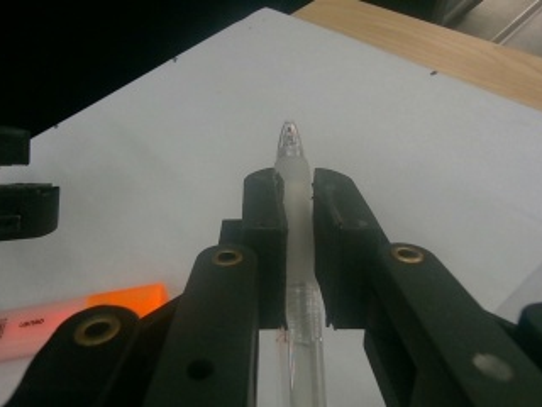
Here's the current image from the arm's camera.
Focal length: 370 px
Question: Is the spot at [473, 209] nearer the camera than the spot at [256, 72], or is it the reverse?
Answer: the spot at [473, 209]

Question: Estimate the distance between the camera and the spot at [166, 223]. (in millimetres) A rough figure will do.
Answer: 236 millimetres

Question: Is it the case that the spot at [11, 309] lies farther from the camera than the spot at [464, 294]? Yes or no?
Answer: yes

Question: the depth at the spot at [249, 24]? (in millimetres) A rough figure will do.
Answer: 378 millimetres

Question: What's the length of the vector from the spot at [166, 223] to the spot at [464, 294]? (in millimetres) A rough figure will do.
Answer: 200 millimetres

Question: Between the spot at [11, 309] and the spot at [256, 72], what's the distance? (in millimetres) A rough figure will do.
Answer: 252 millimetres

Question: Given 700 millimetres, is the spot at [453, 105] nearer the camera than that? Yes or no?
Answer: yes

